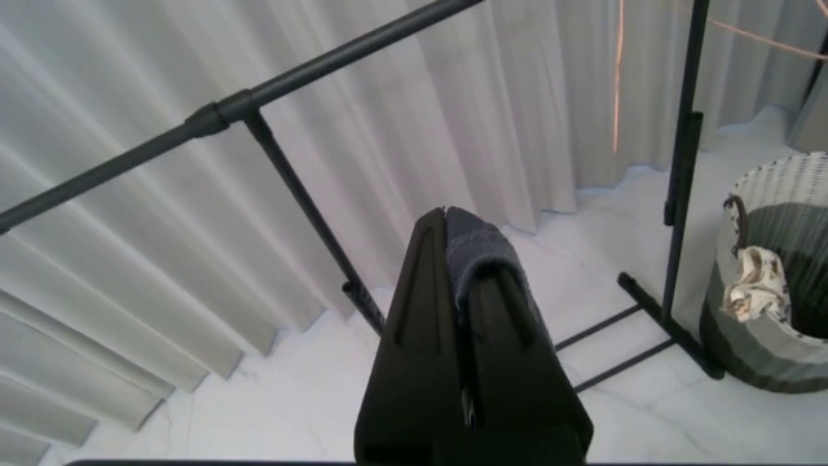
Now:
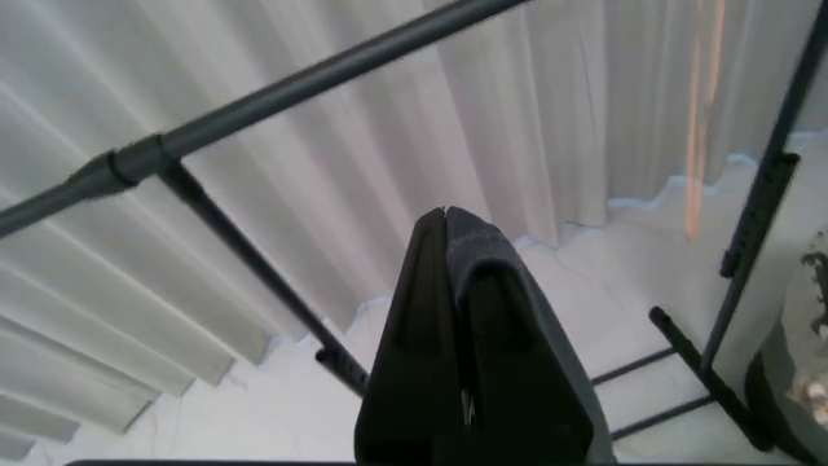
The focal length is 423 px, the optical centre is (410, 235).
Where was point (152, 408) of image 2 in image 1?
[164, 405]
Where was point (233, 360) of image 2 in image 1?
[242, 354]
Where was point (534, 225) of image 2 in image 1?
[514, 214]
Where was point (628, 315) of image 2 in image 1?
[599, 283]
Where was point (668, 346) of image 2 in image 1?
[634, 304]
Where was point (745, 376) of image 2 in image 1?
[699, 320]
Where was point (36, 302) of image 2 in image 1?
[68, 295]
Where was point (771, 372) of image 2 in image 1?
[714, 305]
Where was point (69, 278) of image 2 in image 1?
[99, 271]
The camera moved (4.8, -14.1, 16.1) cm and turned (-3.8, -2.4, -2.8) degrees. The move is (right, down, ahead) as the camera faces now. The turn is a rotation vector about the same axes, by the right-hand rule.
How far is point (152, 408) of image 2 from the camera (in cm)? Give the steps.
Match in image 1: (164, 405)
Lens distortion: small
Corrected for the turn = (164, 405) rotated by (3.8, 2.4, 2.8) degrees = (185, 359)
Disparity in y = 359 - 408 = -49 px
Pixels from centre = 359 - 235 = 124 px
Depth = (focal length · move down - pixels from centre · move ahead) / disparity = (423 · (-14.1) - 124 · 16.1) / (-49) = (-5964.3 - 1996.4) / (-49) = -7960.7 / (-49) = 162.5 cm
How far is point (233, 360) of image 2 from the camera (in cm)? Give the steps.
Match in image 1: (242, 354)
Lens distortion: small
Corrected for the turn = (242, 354) rotated by (3.8, 2.4, 2.8) degrees = (260, 315)
Disparity in y = 315 - 360 = -45 px
Pixels from centre = 315 - 235 = 80 px
Depth = (focal length · move down - pixels from centre · move ahead) / disparity = (423 · (-14.1) - 80 · 16.1) / (-45) = (-5964.3 - 1288) / (-45) = -7252.3 / (-45) = 161.2 cm
